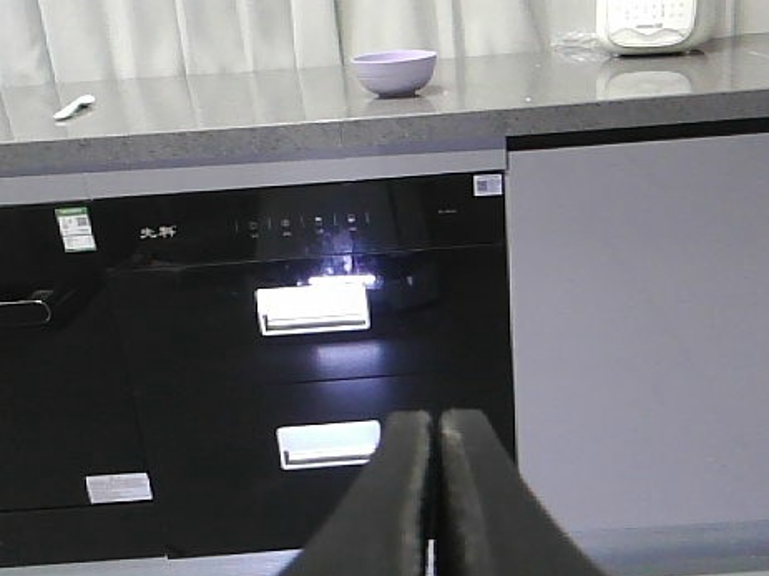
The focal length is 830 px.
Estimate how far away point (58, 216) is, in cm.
117.9
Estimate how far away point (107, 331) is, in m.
1.24
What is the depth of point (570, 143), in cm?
114.5
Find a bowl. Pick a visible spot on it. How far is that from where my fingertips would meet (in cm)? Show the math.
Where the fingertips would meet: at (438, 475), depth ≈ 12.0 cm
Bowl: at (399, 72), depth ≈ 121.9 cm
Forward = object depth − fingertip depth = 121.9 − 12.0 = 109.9 cm
Right of the fingertips ≈ -5.6 cm
Down from the fingertips ≈ -32.1 cm
Total distance = √(forward² + right² + down²) = √(109.9² + (-5.6)² + (-32.1)²) = 114.6 cm
